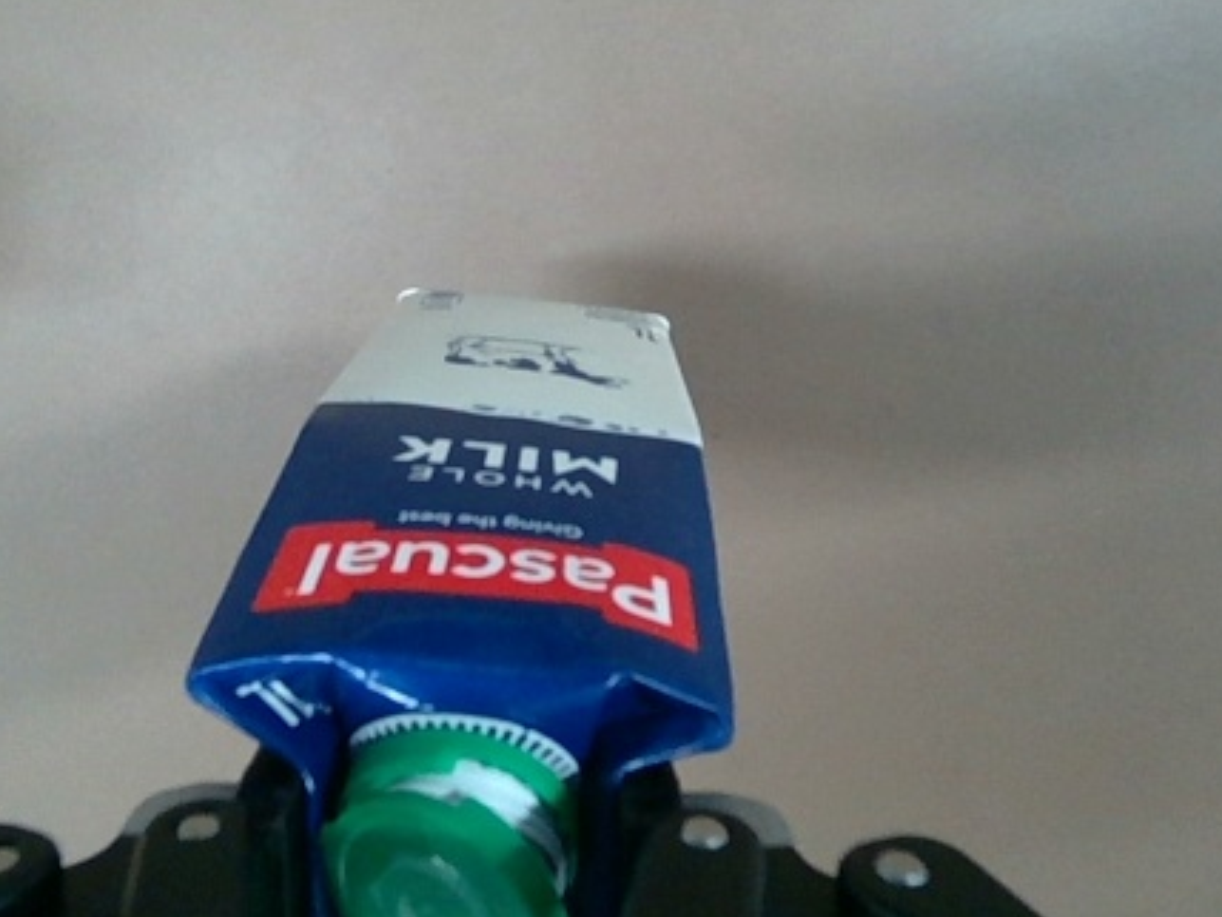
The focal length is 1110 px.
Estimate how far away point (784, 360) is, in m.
0.43
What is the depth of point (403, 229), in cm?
43.0
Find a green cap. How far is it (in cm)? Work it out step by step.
Pixel: (454, 827)
Edges: (334, 891), (562, 876)
Size in the image = √((562 - 334)² + (891 - 876)²) = 228 px
Real size ≈ 2.5 cm
Depth = focal length · real size / size in the image = 1110 · 2.5 / 228 = 12.2 cm
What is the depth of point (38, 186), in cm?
43.6
